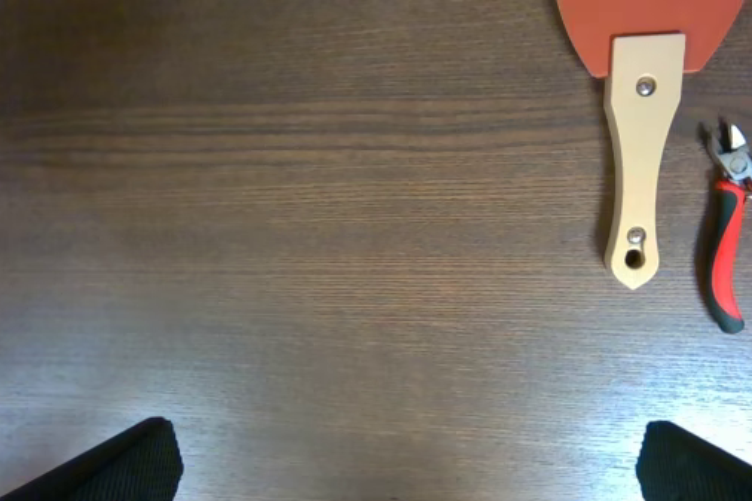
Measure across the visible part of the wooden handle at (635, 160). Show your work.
Real span ≈ 12.7 cm
Edge pixels: (623, 283), (649, 36)
Span in the image = √((649 − 623)² + (283 − 36)²) = 248 px
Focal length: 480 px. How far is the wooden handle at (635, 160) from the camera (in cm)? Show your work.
Depth = focal length × real span / span in the image = 480 × 12.7 / 248 = 24.6 cm
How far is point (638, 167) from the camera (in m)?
0.25
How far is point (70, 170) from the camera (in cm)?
32.3
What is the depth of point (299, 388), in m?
0.32
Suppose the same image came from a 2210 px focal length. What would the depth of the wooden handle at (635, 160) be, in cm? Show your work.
Depth = focal length × real span / span in the image = 2210 × 12.7 / 248 = 113.2 cm
